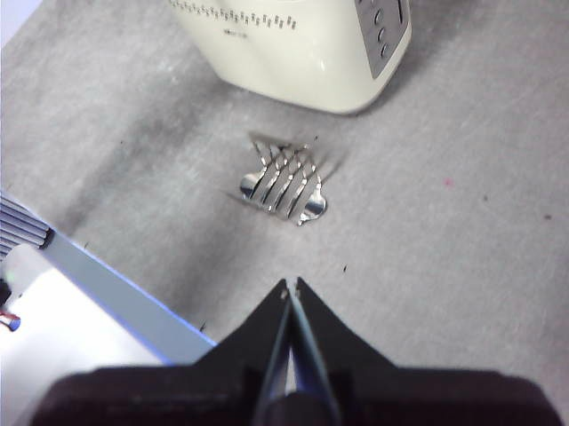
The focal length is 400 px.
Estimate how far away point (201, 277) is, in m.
0.45
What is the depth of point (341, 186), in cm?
43.7
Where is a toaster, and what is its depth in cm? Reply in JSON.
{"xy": [326, 55], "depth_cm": 37.5}
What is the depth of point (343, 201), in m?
0.43
